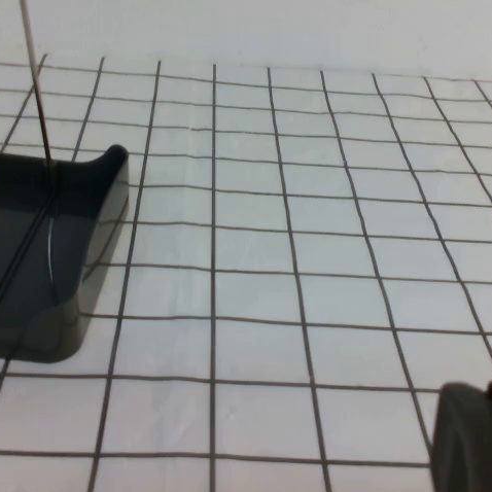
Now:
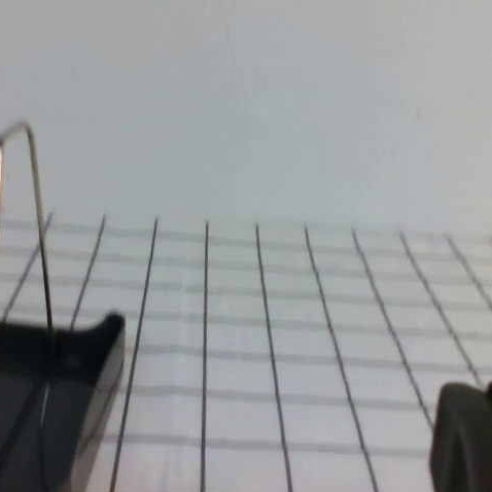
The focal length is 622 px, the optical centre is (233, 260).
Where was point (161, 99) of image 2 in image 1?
out of view
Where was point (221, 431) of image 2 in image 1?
[232, 263]
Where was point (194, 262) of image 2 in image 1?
[200, 105]
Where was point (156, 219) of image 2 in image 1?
[159, 62]
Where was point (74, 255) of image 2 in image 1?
[72, 96]
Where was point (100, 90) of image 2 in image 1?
out of view
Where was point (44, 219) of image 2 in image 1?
[37, 57]
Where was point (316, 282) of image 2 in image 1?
[332, 125]
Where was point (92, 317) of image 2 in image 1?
[93, 152]
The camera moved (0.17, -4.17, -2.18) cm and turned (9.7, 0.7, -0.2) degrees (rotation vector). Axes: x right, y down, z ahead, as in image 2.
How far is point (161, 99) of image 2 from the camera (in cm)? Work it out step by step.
In image 1: out of view, so can't triangulate
Estimated depth ≈ 55.2 cm
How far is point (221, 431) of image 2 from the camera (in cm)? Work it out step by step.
In image 1: (232, 263)
Lens distortion: small
Without the rotation = (232, 263) rotated by (-9.7, -0.7, 0.2) degrees = (224, 369)
Disparity in y = 369 - 431 = -62 px
Pixels from centre = 369 - 260 = 109 px
Depth = (focal length · move down - pixels from centre · move ahead) / disparity = (622 · (-4.17) - 109 · (-2.18)) / (-62) = (-2593.74 - (-237.62)) / (-62) = -2356.12 / (-62) = 38.0 cm
